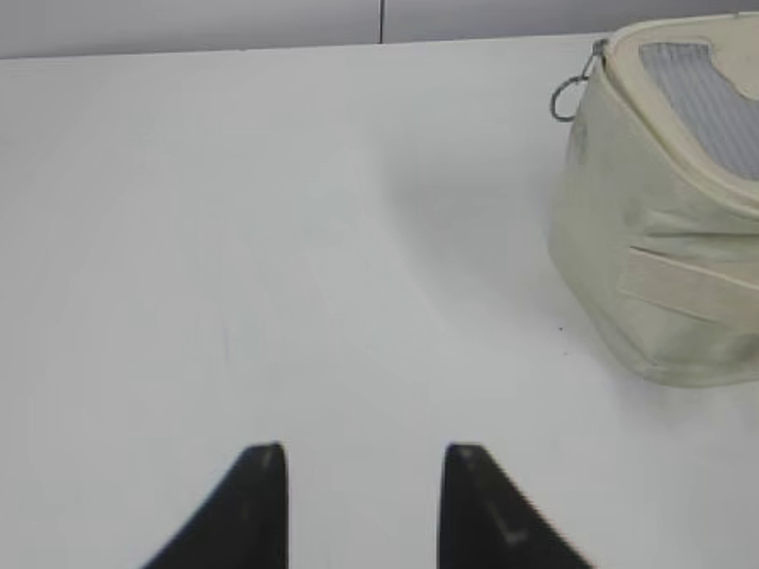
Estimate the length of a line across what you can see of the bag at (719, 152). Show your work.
Actual size ≈ 17.7 cm
Edges: (719, 16), (719, 384)
Size in the image = 384 - 16 = 368 px
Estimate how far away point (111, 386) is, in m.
0.400
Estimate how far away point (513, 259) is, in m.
0.469
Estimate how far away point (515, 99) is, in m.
0.583
